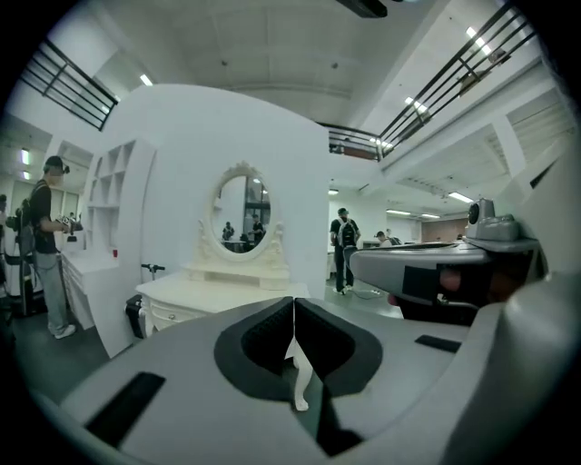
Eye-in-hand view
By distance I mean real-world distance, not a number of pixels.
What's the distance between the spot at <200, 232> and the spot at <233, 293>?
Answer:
0.518 meters
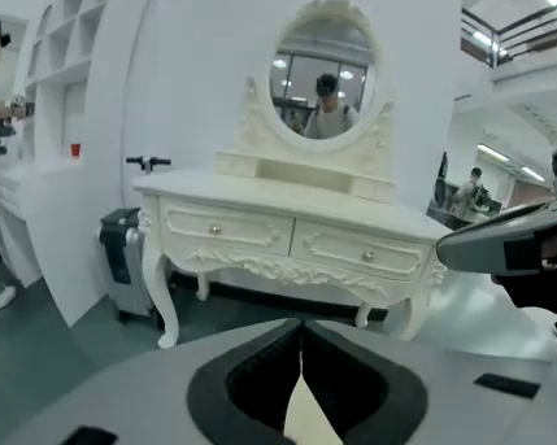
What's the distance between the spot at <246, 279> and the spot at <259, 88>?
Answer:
0.972 meters
